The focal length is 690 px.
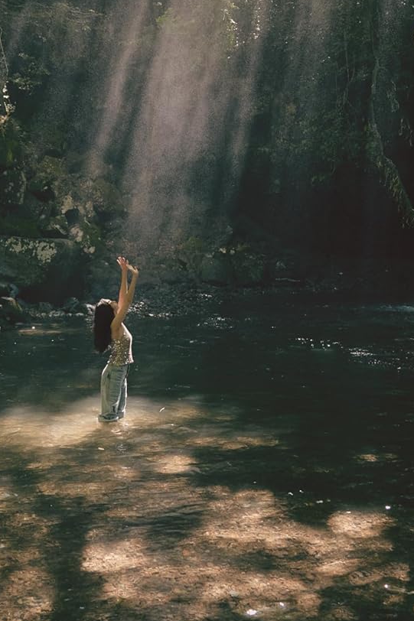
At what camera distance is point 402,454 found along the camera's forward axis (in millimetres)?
7808

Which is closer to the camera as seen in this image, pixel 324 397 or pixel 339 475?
pixel 339 475

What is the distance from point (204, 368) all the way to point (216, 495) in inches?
265

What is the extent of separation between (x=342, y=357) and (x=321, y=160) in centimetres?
1603

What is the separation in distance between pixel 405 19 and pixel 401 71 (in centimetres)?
181

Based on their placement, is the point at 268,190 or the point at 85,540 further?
the point at 268,190

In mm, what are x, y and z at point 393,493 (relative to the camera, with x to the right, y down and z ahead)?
(1706, 1674, 6543)

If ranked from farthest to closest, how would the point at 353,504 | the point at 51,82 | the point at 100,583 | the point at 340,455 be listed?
the point at 51,82 > the point at 340,455 > the point at 353,504 > the point at 100,583

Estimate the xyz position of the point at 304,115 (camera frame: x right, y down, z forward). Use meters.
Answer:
(4.07, -8.18, 28.88)

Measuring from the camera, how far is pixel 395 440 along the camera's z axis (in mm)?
8397

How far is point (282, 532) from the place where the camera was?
5.61m

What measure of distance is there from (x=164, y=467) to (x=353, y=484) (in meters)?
1.93

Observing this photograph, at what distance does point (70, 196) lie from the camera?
27394mm

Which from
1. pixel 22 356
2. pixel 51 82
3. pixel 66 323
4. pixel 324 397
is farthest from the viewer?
pixel 51 82

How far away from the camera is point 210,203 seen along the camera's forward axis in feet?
101

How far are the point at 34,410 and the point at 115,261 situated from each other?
54.9 feet

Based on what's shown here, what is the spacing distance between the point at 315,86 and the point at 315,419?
22.5 m

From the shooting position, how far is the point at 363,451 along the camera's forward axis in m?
7.95

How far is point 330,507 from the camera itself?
6.18 meters

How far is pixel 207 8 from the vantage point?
2780cm

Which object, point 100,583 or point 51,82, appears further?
point 51,82

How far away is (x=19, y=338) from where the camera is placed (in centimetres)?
1648

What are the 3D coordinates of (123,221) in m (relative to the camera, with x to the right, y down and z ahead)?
(-3.55, -3.79, 29.02)
